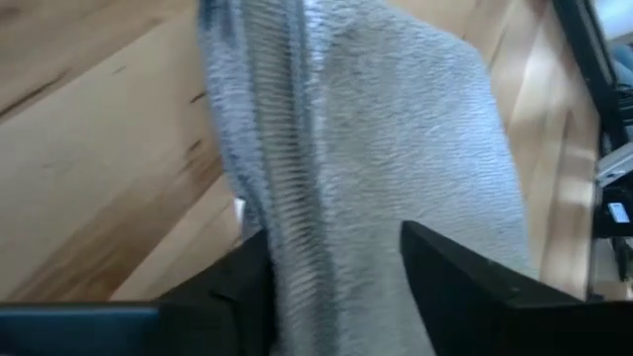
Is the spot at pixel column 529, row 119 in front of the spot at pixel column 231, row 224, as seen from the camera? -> no
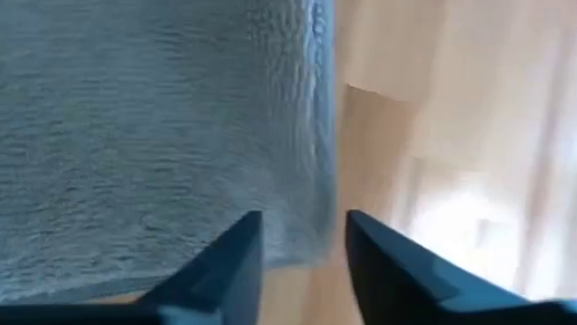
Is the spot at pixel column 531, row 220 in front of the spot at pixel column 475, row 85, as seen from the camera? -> no
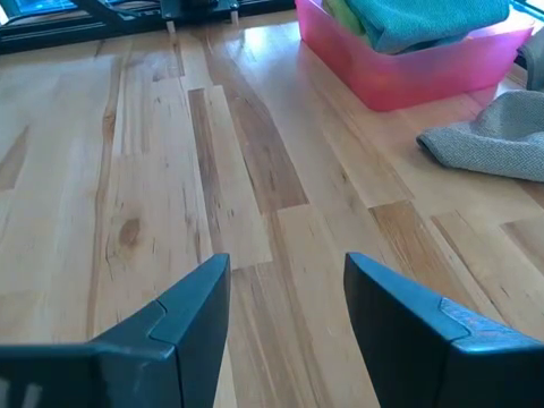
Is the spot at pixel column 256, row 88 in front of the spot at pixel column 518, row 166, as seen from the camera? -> no
